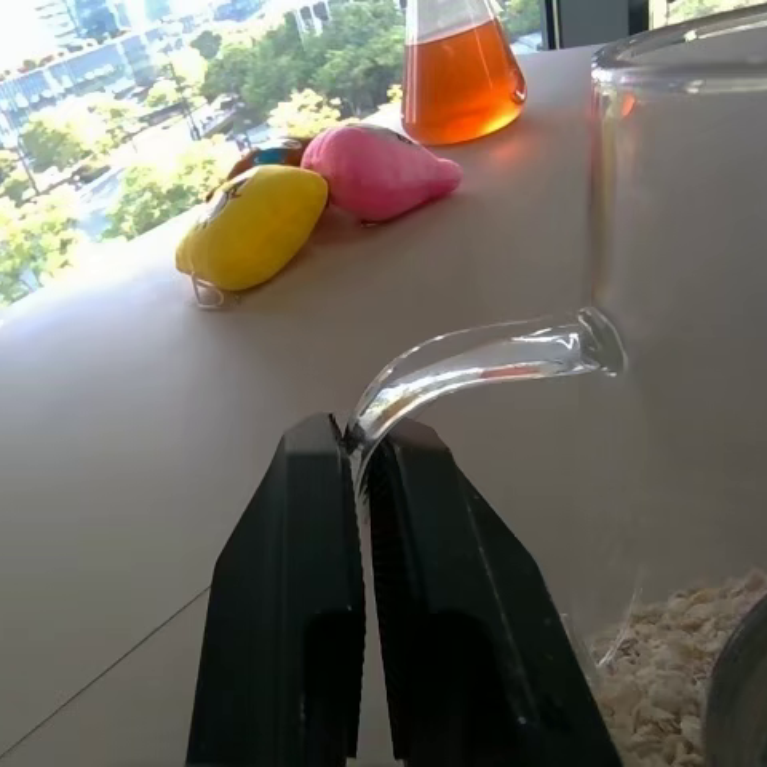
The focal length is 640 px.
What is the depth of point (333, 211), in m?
0.442
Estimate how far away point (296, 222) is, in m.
0.373
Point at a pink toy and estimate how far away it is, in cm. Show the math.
Pixel: (379, 170)
Edges: (312, 141), (428, 202)
Apparent span = √((428 - 312)² + (202 - 141)²) = 131 px
Real span ≈ 8.3 cm
Depth = focal length × real span / apparent span = 640 × 8.3 / 131 = 40.5 cm
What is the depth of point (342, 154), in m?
0.389
